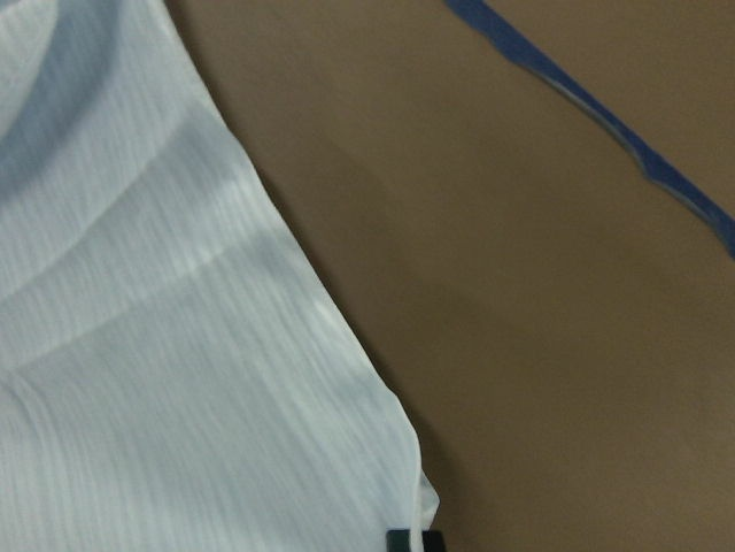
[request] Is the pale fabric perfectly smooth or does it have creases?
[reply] It has creases
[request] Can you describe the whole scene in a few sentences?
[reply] A pale, finely ribbed piece of fabric covers the left side of the view, with its edge running diagonally down a plain brown surface. A dark gripper tip shows at the bottom, right at the fabric's edge. A narrow blue strip with a wavy edge crosses the upper right corner.
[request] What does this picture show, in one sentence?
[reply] It shows a light-coloured ribbed fabric on a brown surface, with dark gripper tips at its edge and a thin blue strip in the upper right.
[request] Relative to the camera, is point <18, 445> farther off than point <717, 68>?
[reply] Yes.
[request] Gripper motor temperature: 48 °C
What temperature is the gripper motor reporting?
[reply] The gripper motor is reporting 48 °C.
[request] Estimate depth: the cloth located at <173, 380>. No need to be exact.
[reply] 206 millimetres.
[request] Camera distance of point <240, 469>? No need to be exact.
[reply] 204 millimetres.
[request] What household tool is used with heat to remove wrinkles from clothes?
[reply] An iron
